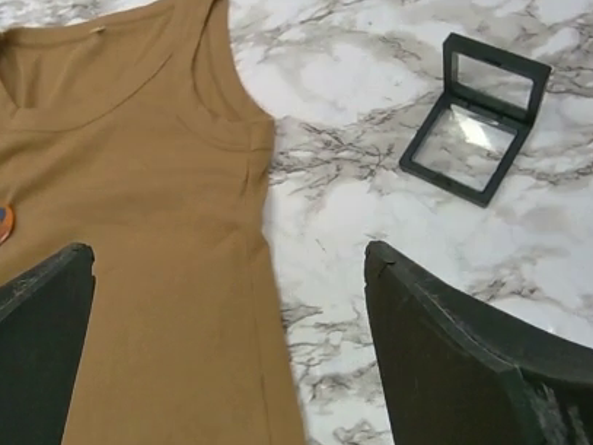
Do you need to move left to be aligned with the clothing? Yes
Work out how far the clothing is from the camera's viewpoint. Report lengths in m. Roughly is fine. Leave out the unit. 0.51
